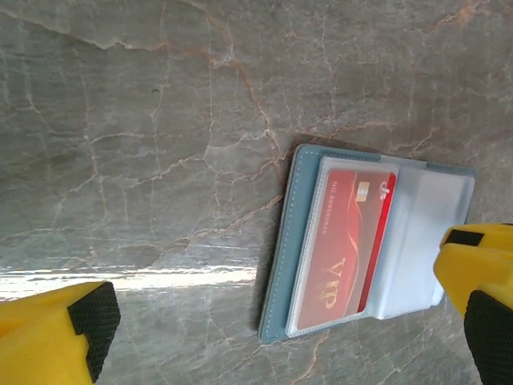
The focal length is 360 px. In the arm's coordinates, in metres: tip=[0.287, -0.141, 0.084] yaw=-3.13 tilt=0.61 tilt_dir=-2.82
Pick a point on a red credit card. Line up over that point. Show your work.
Red credit card: at (353, 215)
Spot straight below the gripper: (195, 209)
Error right in the picture ≈ 0.080 m
Error up in the picture ≈ -0.019 m
Picture right, in the arm's axes = (cos(yaw), sin(yaw)) = (cos(-3.13), sin(-3.13)) = (-1.000, -0.012)
Picture up, in the arm's axes = (-sin(yaw), cos(yaw)) = (0.012, -1.000)
Move = error right · picture right + error up · picture up = 0.080 · (-1.000, -0.012) + (-0.019) · (0.012, -1.000) = (-0.080, 0.018) m
New position = tip + move = (0.287, -0.141) + (-0.080, 0.018) = (0.207, -0.123) m
Distance to move = √((-0.080)² + 0.018²) = 0.082 m
Lined up already (within 0.02 m)? 0.082 ≥ 0.02, so no
